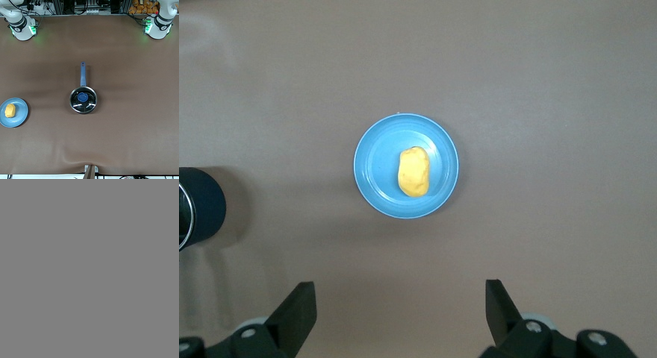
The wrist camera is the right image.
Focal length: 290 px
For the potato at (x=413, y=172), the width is 5.5 cm.
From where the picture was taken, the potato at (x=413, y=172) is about 50.7 cm away.
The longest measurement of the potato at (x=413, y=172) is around 9.0 cm.
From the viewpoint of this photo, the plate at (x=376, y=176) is 56.3 cm away.
